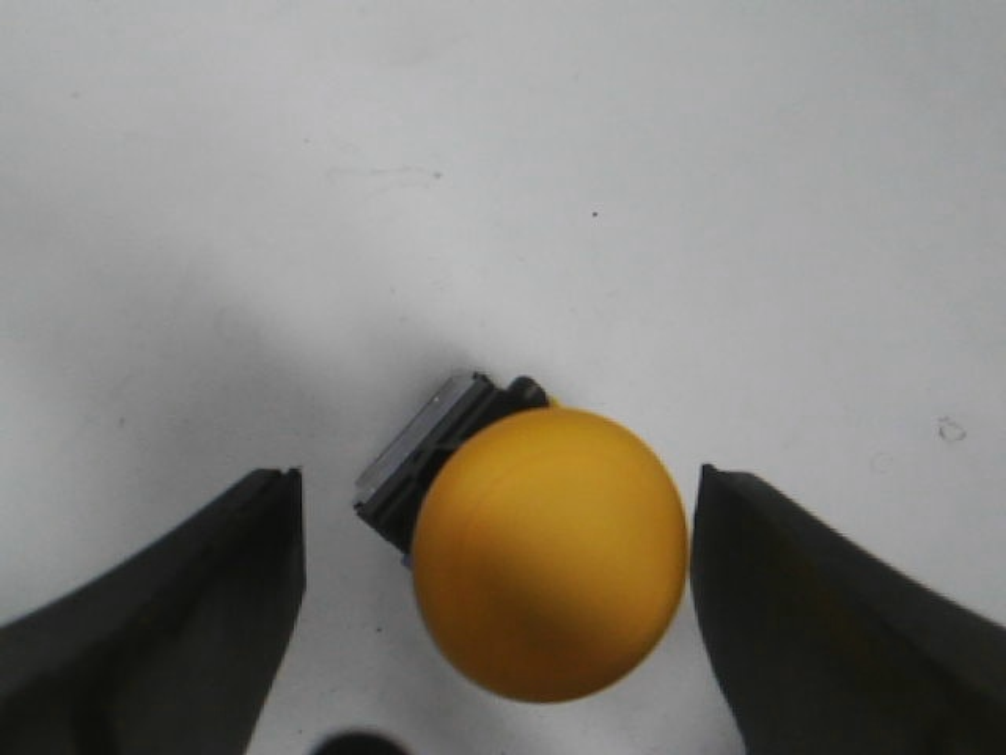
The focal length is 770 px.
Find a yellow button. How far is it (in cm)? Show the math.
Location: (550, 546)
Opposite edges: (549, 408), (549, 700)
Span in the image = 700 - 408 = 292 px
Real span ≈ 3.8 cm
Depth = focal length * real span / span in the image = 770 * 3.8 / 292 = 10.0 cm
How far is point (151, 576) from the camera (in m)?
0.083
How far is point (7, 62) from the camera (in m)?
0.154
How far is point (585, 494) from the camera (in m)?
0.103
